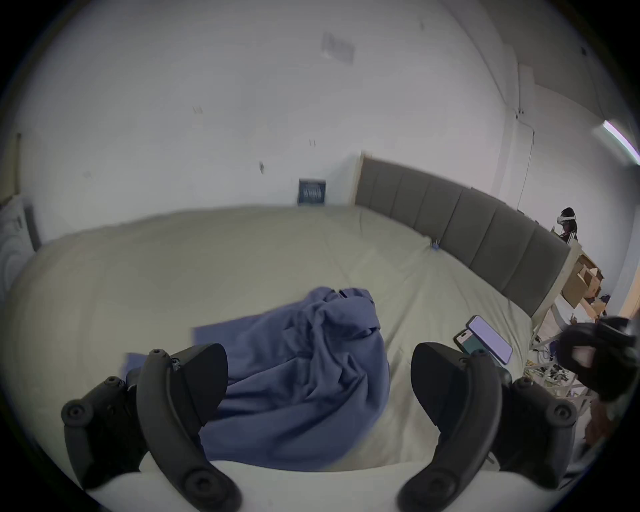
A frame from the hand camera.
The image puts pixel column 270, row 247 at a depth of 532 mm.
Along the camera's viewing axis, pixel column 369, row 281 is 468 mm out.
Pixel column 423, row 144 sits 1278 mm from the camera.
Pixel column 326, row 216 is at a depth of 831 mm.
Looking at pixel column 321, row 326 and pixel column 242, row 119, the camera sits closer to pixel column 321, row 326.
The vector from pixel column 423, row 144 to pixel column 369, row 281 has a length of 1509 mm.
